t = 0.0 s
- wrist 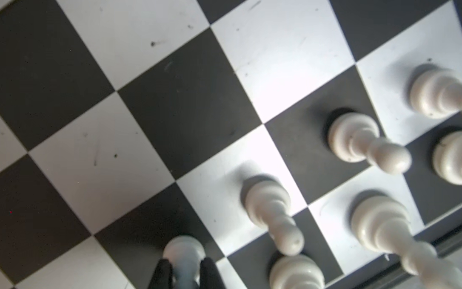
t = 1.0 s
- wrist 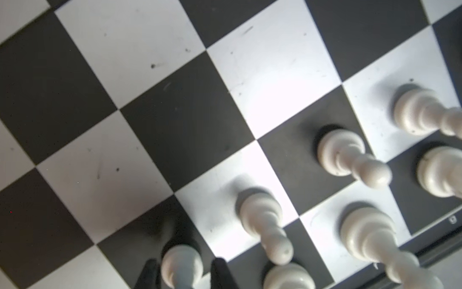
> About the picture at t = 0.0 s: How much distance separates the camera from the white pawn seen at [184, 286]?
9.2 cm.
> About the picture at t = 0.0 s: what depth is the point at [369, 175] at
11.6 cm from the camera.
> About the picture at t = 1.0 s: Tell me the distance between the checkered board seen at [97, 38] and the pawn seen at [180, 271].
The distance is about 8.1 cm.
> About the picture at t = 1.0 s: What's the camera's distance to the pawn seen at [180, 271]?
Maybe 10.7 cm.
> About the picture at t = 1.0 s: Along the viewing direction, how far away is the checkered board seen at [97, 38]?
8.5 cm.
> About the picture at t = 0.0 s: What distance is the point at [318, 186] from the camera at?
11.3 cm.
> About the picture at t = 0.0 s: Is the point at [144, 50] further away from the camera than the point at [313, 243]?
Nope.
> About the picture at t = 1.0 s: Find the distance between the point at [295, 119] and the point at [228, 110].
Looks like 2.5 cm.
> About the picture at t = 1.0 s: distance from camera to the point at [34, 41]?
The camera is 8.1 cm from the point at [34, 41].
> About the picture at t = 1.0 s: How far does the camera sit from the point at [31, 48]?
About 8.2 cm from the camera.
